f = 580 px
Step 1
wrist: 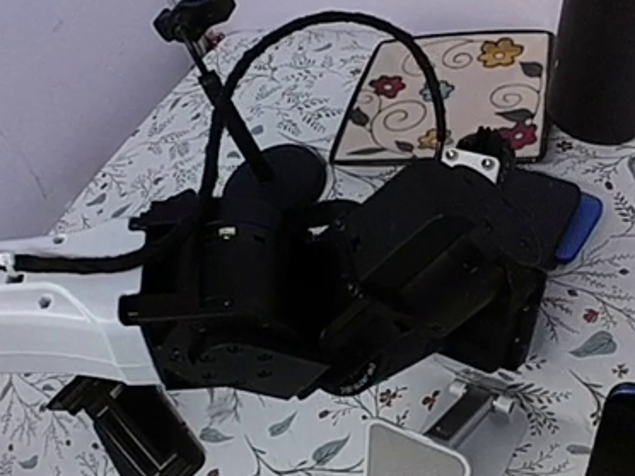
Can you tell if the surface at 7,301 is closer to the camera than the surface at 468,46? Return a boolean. True
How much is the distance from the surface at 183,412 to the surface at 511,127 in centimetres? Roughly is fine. 39 cm.
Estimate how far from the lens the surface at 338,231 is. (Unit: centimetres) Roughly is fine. 26 cm.
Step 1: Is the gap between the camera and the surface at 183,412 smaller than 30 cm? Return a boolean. False
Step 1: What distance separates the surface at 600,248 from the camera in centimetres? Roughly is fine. 42 cm.
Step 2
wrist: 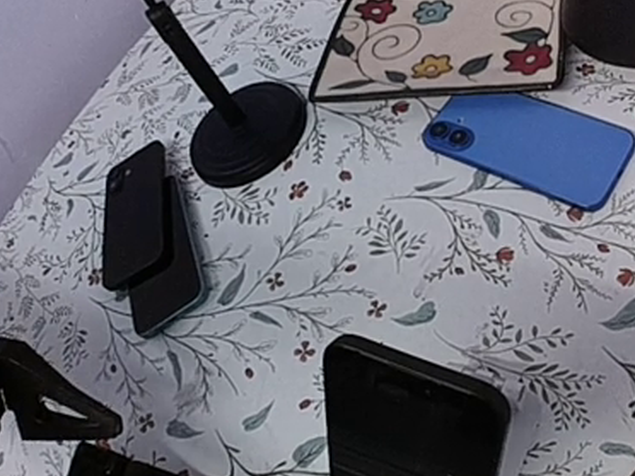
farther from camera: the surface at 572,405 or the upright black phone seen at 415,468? The surface at 572,405.
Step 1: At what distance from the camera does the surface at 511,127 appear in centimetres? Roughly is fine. 52 cm.
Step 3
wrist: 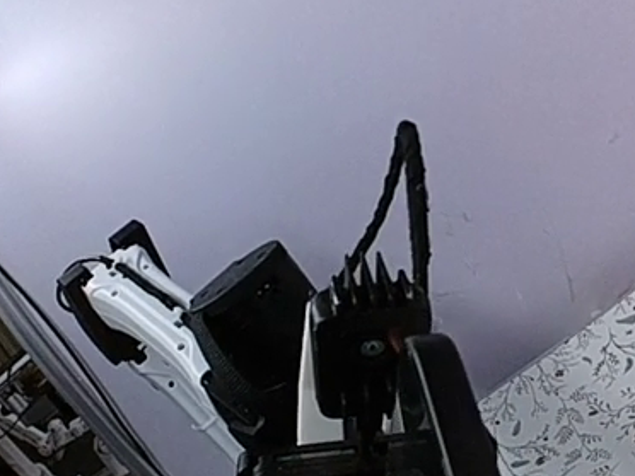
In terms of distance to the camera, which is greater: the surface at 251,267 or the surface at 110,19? The surface at 110,19.
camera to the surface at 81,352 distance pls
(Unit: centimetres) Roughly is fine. 77 cm.
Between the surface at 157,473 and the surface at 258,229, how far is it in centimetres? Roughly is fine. 40 cm.
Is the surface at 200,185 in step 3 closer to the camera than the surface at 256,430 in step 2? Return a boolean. False
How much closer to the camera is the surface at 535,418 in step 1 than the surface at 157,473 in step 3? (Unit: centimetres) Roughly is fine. 44 cm.
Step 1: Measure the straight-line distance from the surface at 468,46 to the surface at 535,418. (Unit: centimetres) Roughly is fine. 43 cm.
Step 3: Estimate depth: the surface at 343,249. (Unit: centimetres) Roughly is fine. 75 cm.
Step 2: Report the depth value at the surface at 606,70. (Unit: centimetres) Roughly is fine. 39 cm.
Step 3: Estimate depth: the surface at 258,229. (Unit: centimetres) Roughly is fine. 75 cm.
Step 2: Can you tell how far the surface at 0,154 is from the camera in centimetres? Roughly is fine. 69 cm.
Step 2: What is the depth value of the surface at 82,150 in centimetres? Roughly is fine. 63 cm.
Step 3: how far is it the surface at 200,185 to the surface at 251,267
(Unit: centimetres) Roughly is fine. 49 cm.
